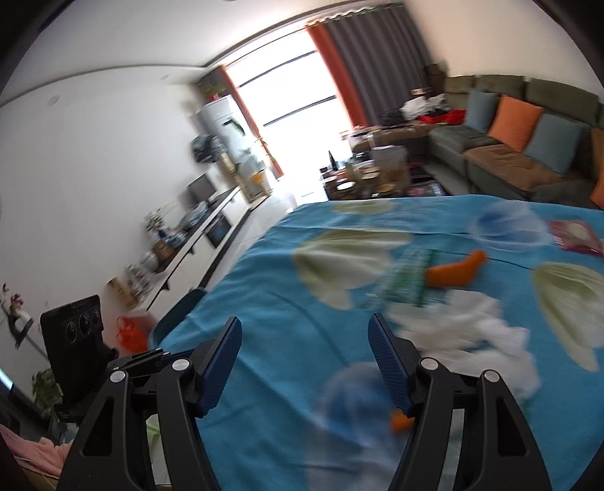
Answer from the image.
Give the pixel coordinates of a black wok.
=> I don't see a black wok.
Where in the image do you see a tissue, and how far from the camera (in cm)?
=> (464, 329), 14.6 cm
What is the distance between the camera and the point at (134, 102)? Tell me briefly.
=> Looks like 166.1 cm.
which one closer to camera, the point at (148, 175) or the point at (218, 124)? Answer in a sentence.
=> The point at (148, 175) sits closer.
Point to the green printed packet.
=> (410, 276)
